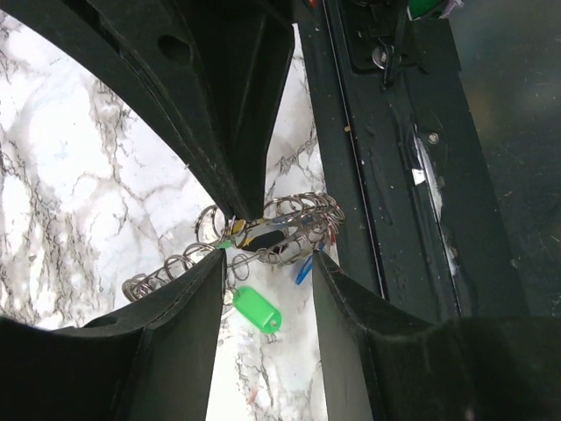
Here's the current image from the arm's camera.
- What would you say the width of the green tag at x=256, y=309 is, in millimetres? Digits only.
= 23
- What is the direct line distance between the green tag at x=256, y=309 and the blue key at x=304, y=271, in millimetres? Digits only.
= 54
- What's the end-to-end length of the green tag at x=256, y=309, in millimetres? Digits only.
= 51
